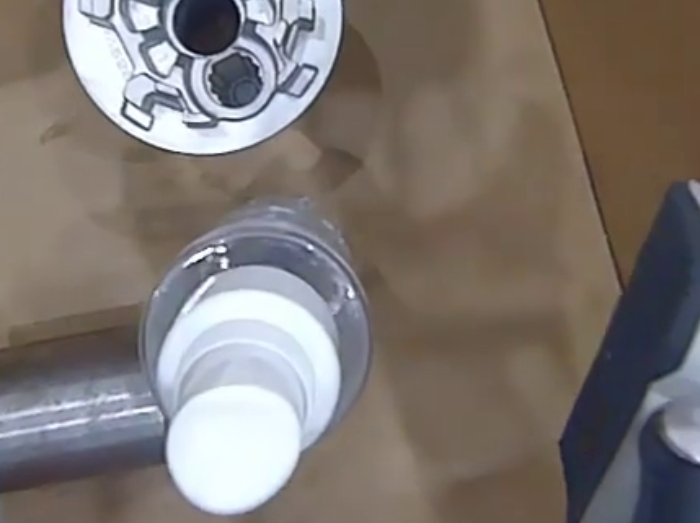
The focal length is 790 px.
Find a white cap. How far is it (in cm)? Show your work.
Pixel: (247, 365)
Opposite edges: (232, 269), (267, 500)
Size in pixels = √((267 − 232)² + (500 − 269)²) = 234 px
Physical size ≈ 3.0 cm
Depth = focal length × physical size ÷ size in pixels = 790 × 3.0 ÷ 234 = 10.1 cm
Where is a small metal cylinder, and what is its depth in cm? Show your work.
Pixel: (72, 408)
Opposite edges: (52, 340), (77, 478)
Size in pixels = √((77 − 52)² + (478 − 340)²) = 140 px
Physical size ≈ 3.4 cm
Depth = focal length × physical size ÷ size in pixels = 790 × 3.4 ÷ 140 = 19.2 cm
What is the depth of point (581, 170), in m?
0.217
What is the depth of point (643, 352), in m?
0.091
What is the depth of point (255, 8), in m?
0.162
